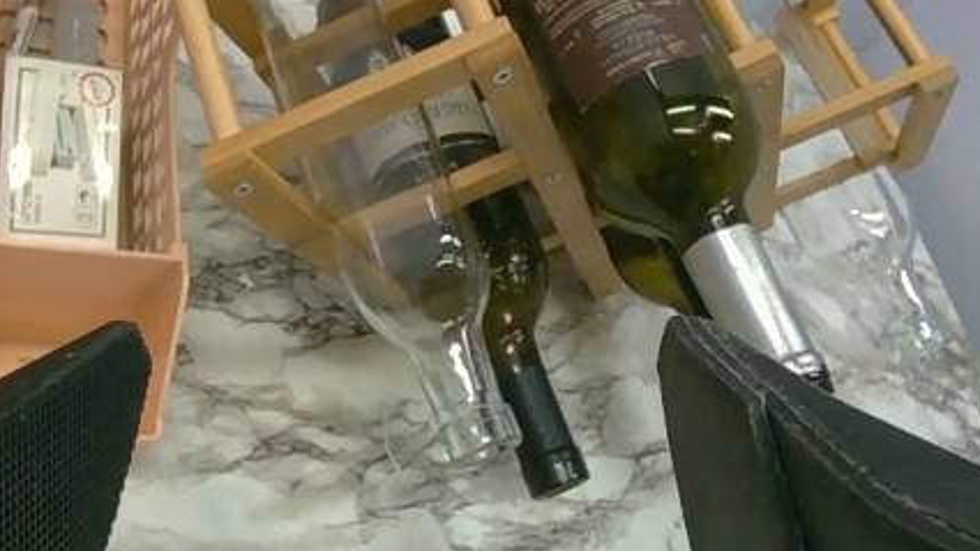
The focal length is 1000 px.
1. Along the approach direction, how far is the bottle at (607, 12) past the fingertips in centimetres? Reply in plain English.
The gripper's remaining advance to be level with the bottle at (607, 12) is 23 cm.
2. Along the line the hand is pointing, how far ahead of the fingertips does the wine rack at (273, 197) lie in centimetres? Reply in plain English.
The approach depth from the fingertips to the wine rack at (273, 197) is about 17 cm.
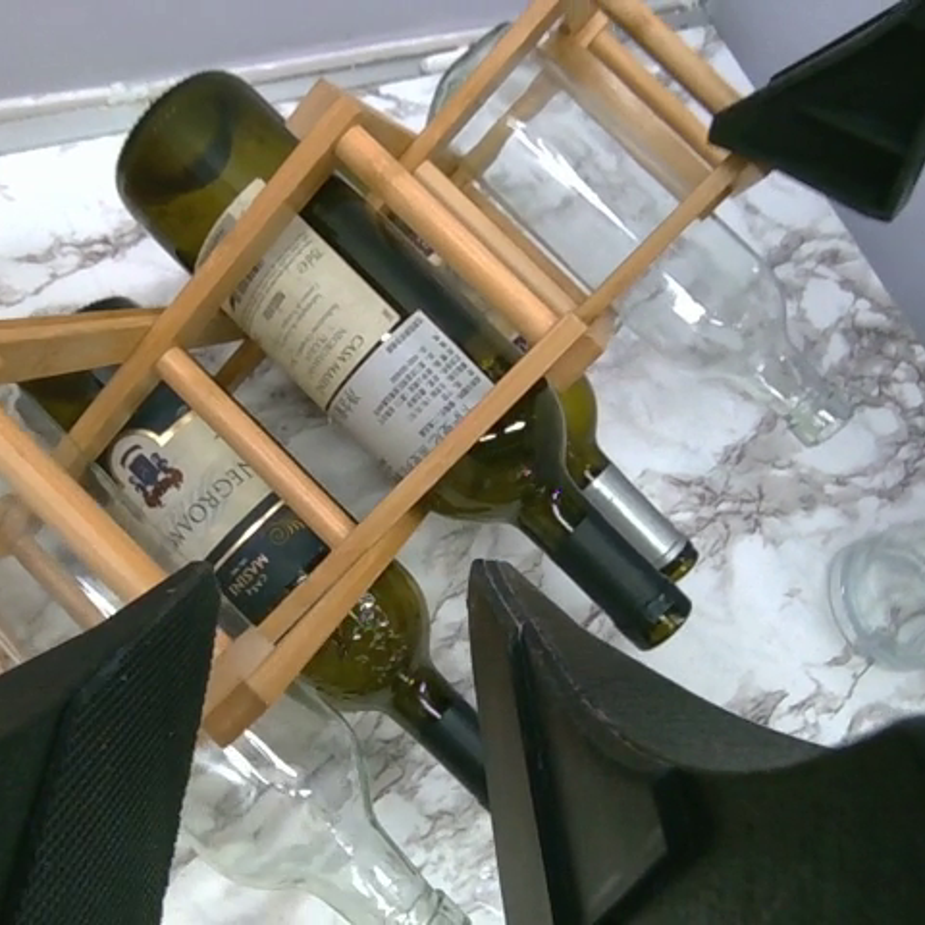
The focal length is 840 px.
3. Along the approach direction, how far is the dark wine bottle at (347, 309) past the fingertips in centimetres? Reply in plain English.
The gripper's remaining advance to be level with the dark wine bottle at (347, 309) is 17 cm.
